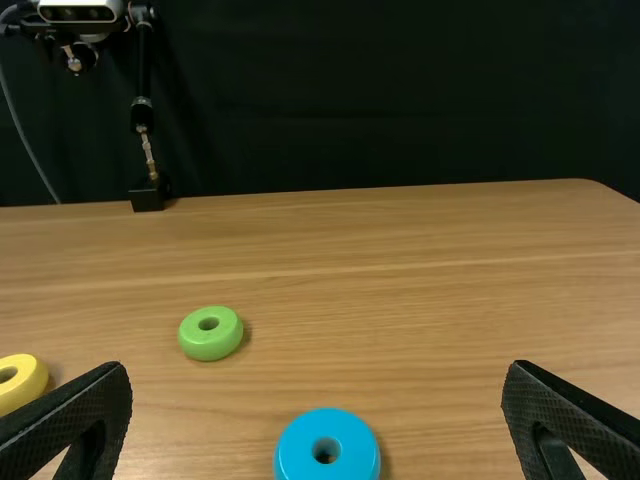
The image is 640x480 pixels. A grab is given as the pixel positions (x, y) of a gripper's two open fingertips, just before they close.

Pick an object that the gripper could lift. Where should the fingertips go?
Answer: [[167, 351], [255, 327]]

